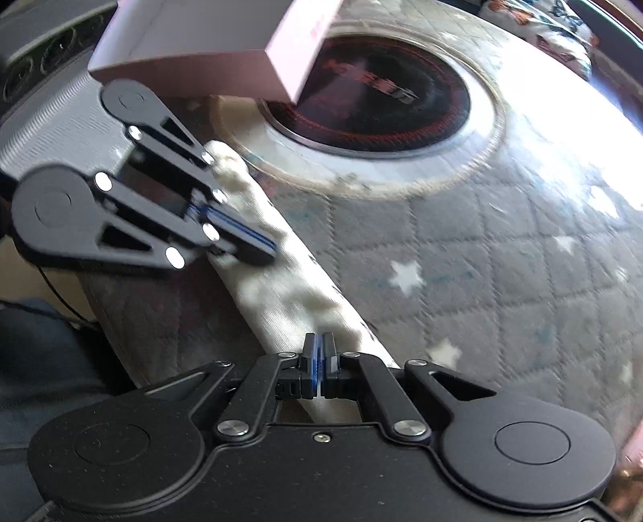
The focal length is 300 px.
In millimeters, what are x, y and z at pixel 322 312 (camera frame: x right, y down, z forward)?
(0, 31, 179)

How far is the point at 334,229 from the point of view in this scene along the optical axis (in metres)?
0.220

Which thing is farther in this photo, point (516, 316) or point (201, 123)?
point (201, 123)

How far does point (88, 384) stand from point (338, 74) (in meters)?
0.402

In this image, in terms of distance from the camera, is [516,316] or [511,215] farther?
[511,215]

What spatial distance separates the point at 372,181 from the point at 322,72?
17.1 centimetres

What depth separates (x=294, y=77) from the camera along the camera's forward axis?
0.252 m

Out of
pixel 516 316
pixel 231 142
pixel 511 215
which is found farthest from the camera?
pixel 231 142

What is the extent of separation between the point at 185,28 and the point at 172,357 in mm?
429

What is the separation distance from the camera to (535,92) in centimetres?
27.8

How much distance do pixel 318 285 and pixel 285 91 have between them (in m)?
0.189

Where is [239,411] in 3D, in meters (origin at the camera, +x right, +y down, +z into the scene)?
(-0.019, 0.035, 0.063)

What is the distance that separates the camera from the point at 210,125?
27.3cm

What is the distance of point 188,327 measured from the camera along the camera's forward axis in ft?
0.659

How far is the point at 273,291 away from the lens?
0.186 metres

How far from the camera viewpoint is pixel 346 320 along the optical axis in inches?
6.87

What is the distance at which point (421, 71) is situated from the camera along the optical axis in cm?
29.2

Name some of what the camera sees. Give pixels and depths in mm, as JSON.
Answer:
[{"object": "pink box", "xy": [193, 72], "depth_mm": 233}, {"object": "bag", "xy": [290, 297], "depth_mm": 184}]
